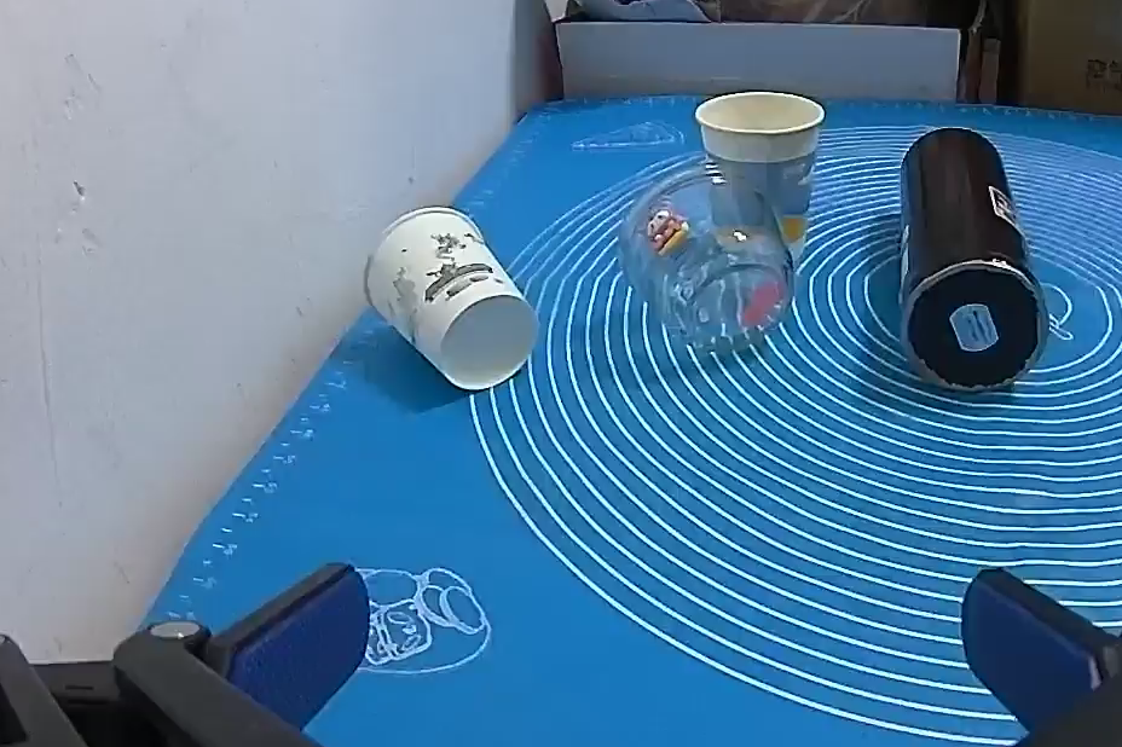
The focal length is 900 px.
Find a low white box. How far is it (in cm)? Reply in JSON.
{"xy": [753, 54], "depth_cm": 74.7}
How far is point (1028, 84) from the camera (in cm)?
78.0
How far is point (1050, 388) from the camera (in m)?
0.397
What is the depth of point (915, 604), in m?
0.300
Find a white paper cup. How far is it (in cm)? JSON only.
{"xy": [450, 293], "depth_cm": 39.7}
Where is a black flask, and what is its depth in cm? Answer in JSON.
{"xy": [967, 259], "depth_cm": 36.8}
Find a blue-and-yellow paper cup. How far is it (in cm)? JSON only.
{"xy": [759, 148], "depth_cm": 46.0}
